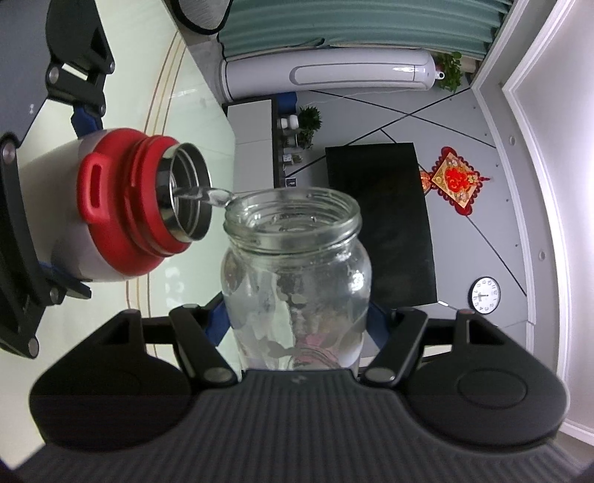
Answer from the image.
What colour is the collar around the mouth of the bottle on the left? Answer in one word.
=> Red
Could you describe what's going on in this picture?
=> A clear glass container held in a black gripper is pouring water into an open white and red bottle, which another black gripper is holding. The view is turned sideways, and behind them is a room with a large black screen, a wall clock, a festive hanging decoration, plants and a teal curtain.
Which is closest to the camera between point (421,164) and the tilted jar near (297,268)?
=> the tilted jar near (297,268)
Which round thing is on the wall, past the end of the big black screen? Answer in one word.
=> Clock
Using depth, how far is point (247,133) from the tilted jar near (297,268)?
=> 184 cm
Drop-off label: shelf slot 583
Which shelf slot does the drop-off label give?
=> Shelf slot 583
